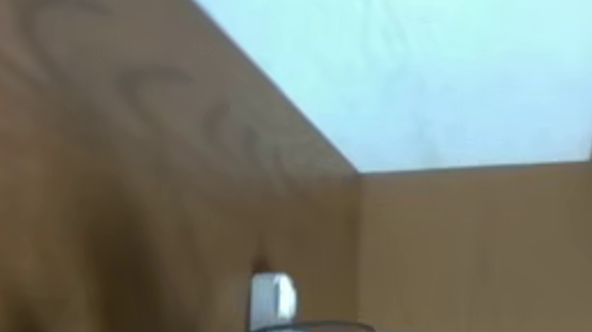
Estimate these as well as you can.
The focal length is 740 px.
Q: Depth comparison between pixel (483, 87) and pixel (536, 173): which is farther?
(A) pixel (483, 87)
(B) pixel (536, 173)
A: (B)
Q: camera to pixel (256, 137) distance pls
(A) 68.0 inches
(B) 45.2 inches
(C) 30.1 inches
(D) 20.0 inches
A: (C)
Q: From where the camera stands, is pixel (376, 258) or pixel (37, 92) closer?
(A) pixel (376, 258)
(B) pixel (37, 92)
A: (B)
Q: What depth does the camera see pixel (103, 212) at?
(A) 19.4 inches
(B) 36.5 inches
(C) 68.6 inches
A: (A)
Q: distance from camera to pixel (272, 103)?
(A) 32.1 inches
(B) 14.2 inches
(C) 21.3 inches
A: (A)
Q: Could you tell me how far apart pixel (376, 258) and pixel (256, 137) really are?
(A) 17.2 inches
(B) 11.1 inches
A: (A)
